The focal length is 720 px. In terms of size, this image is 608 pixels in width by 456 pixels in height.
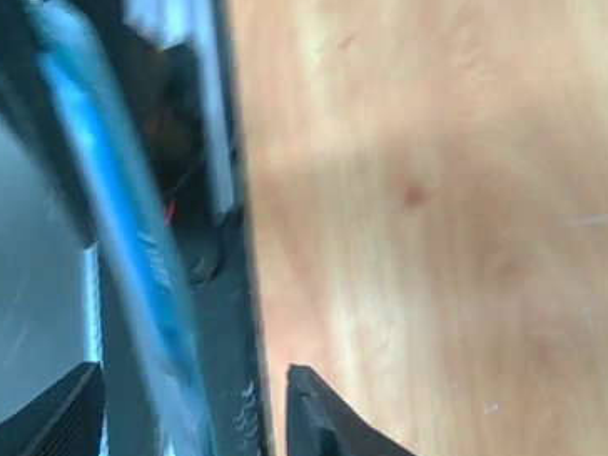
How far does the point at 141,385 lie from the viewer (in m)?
0.503

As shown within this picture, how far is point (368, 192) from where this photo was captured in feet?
1.619

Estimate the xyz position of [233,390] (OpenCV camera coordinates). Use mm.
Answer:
(-49, 111, 481)

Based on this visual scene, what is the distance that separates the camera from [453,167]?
1.573 ft

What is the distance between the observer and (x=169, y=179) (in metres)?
0.521

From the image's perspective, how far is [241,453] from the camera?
0.466 metres

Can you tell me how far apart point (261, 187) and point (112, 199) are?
0.395m

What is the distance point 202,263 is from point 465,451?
0.218 meters

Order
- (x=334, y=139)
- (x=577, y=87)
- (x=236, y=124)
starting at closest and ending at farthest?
(x=577, y=87)
(x=334, y=139)
(x=236, y=124)

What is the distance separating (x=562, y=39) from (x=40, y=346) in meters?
0.428

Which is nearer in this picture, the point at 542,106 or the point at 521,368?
the point at 521,368

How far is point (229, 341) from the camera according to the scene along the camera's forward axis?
492 mm

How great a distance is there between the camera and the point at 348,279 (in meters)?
0.479

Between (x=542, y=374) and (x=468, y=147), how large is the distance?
150mm

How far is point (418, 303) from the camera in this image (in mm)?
459

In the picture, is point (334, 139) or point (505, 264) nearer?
point (505, 264)

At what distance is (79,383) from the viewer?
0.121 meters

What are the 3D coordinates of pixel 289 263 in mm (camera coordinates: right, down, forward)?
(-11, 25, 497)

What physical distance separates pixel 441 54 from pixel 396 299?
17.1cm

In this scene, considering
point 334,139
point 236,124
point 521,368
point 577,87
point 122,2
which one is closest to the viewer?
point 122,2

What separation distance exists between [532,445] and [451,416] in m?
0.046

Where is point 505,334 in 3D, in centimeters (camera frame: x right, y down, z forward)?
(11.8, 6.4, 43.6)
